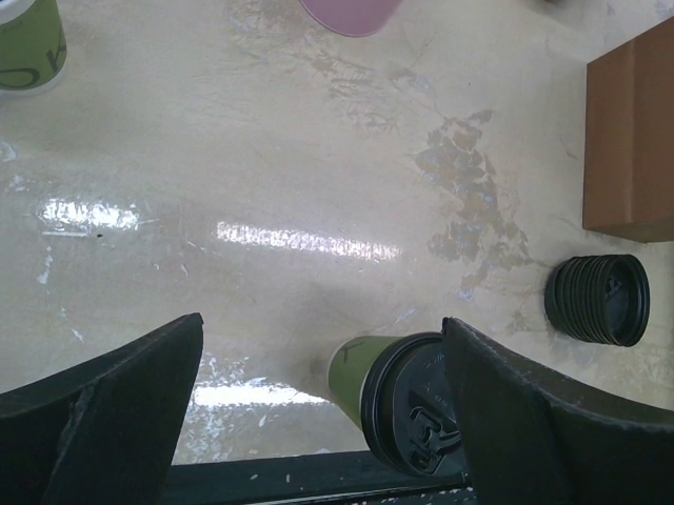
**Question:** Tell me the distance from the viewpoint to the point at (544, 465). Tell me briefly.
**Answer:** Looking through the camera, the point at (544, 465) is about 7.4 cm away.

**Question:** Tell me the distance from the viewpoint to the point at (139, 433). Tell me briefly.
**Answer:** Looking through the camera, the point at (139, 433) is about 10.0 cm away.

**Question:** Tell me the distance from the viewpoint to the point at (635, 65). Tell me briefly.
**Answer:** Looking through the camera, the point at (635, 65) is about 44.0 cm away.

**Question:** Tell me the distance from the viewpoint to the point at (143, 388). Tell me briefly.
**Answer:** Looking through the camera, the point at (143, 388) is about 10.2 cm away.

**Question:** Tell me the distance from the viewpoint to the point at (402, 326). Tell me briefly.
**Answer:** Looking through the camera, the point at (402, 326) is about 37.5 cm away.

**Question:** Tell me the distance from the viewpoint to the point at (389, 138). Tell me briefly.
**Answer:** Looking through the camera, the point at (389, 138) is about 38.5 cm away.

